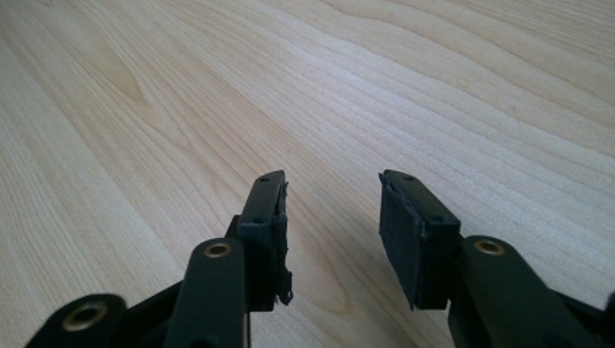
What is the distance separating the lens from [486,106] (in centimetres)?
13.1

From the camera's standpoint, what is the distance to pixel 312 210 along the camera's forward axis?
0.131 metres

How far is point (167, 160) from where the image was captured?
156 millimetres

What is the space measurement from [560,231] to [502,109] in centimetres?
5.1

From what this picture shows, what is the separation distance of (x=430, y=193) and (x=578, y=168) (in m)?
0.077

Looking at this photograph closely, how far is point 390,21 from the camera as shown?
15.9 centimetres

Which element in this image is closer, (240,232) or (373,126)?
(240,232)

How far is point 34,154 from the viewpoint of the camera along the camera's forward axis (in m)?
0.180

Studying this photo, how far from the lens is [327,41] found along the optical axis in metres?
0.163

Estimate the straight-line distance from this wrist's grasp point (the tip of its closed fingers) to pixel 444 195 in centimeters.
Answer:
4.5

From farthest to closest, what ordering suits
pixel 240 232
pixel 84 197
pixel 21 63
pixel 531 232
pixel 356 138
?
pixel 21 63, pixel 84 197, pixel 356 138, pixel 531 232, pixel 240 232

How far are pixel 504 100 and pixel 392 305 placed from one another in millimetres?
95

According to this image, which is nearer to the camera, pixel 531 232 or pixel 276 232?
pixel 276 232

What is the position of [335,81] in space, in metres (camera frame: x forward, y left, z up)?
(0.152, -0.014, 0.044)

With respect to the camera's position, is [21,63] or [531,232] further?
[21,63]

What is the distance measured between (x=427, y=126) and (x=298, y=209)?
6.5 centimetres

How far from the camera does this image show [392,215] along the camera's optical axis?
8.6 centimetres

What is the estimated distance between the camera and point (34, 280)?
0.483 ft

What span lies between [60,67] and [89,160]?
85 millimetres

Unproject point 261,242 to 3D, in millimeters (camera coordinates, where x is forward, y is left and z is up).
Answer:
(71, 10, -16)

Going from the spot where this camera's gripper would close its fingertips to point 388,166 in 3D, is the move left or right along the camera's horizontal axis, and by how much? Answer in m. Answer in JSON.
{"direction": "right", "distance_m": 0.025}

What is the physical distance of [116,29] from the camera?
0.677ft

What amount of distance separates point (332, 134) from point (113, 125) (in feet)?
0.405

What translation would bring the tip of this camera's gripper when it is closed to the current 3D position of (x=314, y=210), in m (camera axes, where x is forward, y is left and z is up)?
(0.018, 0.006, -0.009)

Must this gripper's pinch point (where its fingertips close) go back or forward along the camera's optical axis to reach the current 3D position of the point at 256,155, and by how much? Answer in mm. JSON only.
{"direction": "forward", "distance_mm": 34}

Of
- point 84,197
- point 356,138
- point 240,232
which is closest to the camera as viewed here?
point 240,232

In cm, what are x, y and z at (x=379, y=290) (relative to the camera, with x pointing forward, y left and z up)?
(11.4, -2.6, -4.2)
